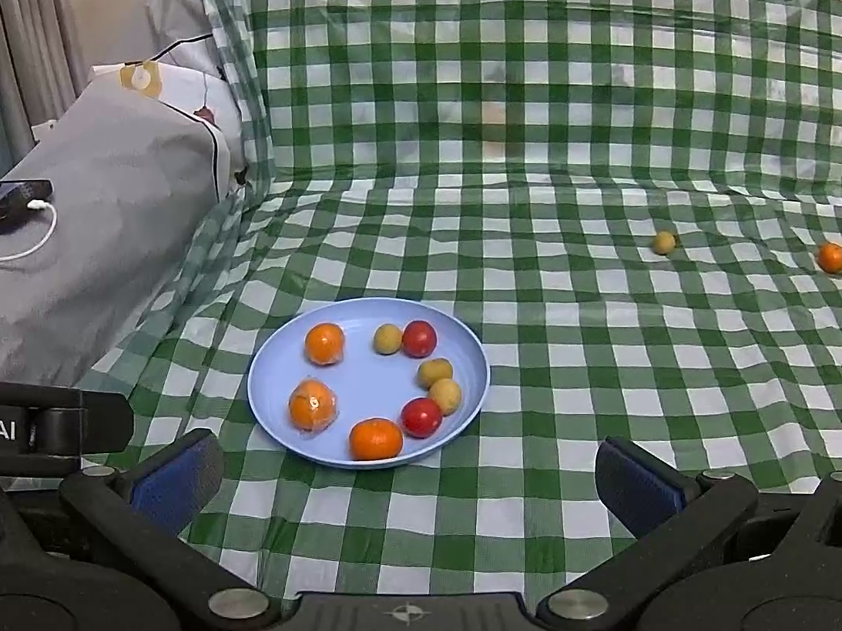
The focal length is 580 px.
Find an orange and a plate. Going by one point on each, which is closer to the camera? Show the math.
Orange: pixel (374, 440), depth ≈ 39.8 cm
Plate: pixel (374, 385), depth ≈ 47.7 cm
Comparison: 39.8 < 47.7
Answer: orange
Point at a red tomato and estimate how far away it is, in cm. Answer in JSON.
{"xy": [421, 416], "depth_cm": 42.3}
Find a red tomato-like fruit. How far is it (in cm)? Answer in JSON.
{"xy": [421, 336], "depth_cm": 49.9}
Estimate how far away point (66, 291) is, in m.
0.44
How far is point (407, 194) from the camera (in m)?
0.75
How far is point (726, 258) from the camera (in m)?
0.60
